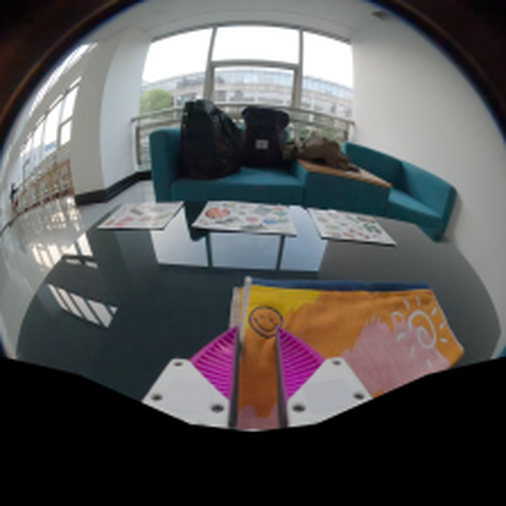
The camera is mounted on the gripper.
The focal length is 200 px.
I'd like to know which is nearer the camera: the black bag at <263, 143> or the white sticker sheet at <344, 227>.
the white sticker sheet
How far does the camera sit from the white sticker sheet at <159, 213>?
44.6 cm
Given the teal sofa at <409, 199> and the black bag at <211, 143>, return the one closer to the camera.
the black bag
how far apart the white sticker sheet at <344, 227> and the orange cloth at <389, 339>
30.9 cm
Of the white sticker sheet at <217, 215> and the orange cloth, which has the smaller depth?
the orange cloth
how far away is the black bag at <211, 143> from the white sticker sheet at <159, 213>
48.2 cm
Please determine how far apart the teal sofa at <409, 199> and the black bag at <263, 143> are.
107.1 cm
